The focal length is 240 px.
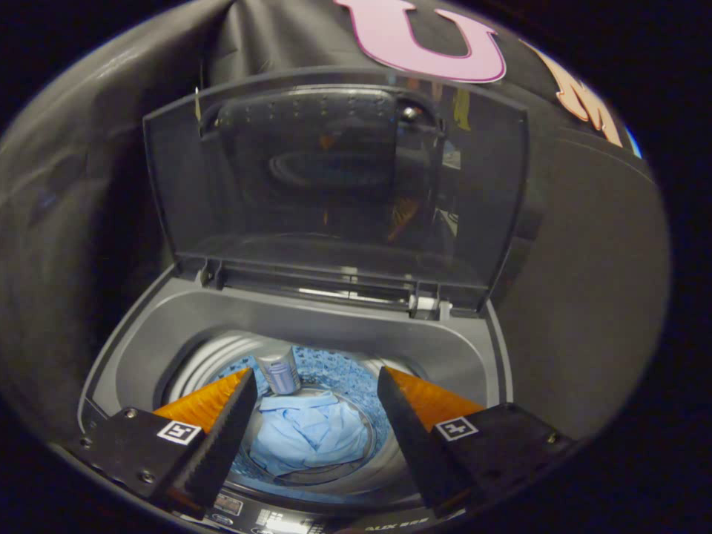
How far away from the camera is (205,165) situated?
0.579 ft

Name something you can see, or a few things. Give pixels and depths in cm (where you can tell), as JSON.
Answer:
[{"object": "grey plastic top-loading washing machine", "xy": [153, 334], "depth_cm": 18.4}, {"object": "small grey-blue cylinder", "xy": [281, 372]}, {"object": "round steel drum", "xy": [213, 360], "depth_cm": 20.8}, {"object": "dark translucent hinged lid", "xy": [257, 185], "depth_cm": 19.2}, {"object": "crumpled light-blue cloth garment", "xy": [309, 434]}, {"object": "black cloth wall", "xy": [584, 282]}]

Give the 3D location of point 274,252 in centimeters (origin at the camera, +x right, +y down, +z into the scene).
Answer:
(-8.4, -1.8, 24.4)

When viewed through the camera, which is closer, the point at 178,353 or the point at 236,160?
the point at 236,160

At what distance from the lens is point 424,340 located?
0.712 ft

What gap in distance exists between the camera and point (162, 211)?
0.21m

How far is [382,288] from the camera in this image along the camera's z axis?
0.807 ft

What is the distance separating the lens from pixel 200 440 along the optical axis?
50 mm

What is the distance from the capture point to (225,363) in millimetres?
208

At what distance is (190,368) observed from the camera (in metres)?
0.19

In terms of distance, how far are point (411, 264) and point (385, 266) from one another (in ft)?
0.09

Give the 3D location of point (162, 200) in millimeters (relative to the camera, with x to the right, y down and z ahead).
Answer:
(-217, -92, 203)

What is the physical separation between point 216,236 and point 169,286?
3.88 inches

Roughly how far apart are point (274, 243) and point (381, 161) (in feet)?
0.46

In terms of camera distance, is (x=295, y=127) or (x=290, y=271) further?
(x=290, y=271)

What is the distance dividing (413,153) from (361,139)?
41 millimetres

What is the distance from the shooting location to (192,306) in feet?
0.73
